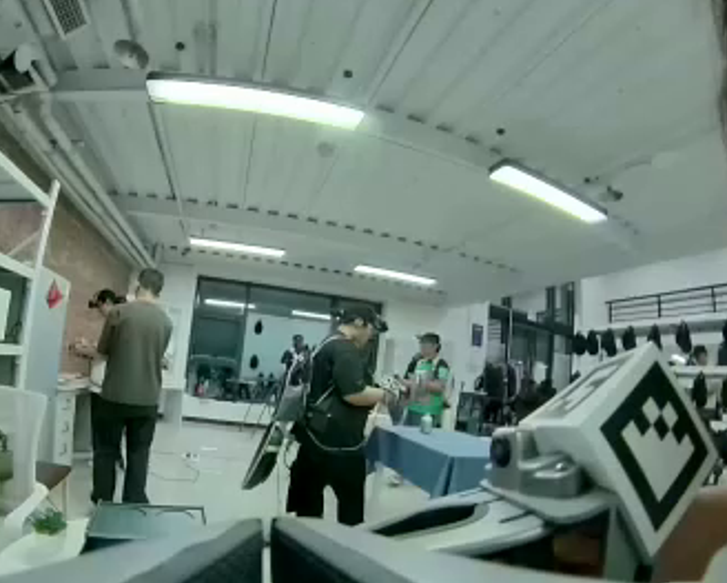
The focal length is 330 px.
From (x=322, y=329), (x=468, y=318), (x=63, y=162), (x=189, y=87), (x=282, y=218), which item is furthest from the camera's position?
(x=468, y=318)

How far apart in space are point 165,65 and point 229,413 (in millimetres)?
3966

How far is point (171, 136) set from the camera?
7.950 ft

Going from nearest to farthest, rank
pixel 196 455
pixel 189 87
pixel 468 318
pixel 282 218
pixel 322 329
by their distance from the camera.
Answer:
1. pixel 189 87
2. pixel 196 455
3. pixel 282 218
4. pixel 322 329
5. pixel 468 318

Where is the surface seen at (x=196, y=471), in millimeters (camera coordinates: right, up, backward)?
(-1424, -1585, -2403)

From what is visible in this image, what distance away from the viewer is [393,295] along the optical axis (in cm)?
504.1

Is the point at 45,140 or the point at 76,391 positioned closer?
the point at 45,140

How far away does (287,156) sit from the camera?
2829 mm

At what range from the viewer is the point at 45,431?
1.40 metres

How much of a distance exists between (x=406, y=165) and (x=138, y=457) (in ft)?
9.74

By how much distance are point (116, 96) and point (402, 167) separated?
2.23 m

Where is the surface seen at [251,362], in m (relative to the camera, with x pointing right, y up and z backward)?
(-1.467, -0.931, -4.196)

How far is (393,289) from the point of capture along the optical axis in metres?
5.07

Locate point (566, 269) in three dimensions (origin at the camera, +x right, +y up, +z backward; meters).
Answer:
(2.785, 0.367, -4.593)

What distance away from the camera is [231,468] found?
266.3cm

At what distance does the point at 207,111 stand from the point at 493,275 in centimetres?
427.0

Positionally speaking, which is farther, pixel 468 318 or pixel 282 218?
pixel 468 318

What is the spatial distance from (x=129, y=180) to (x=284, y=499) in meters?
3.50

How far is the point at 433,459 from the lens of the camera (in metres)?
1.45

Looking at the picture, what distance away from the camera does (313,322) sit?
4621mm

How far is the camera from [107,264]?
3.43m

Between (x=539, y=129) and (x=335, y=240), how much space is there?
2414 millimetres

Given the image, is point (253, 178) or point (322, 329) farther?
point (322, 329)
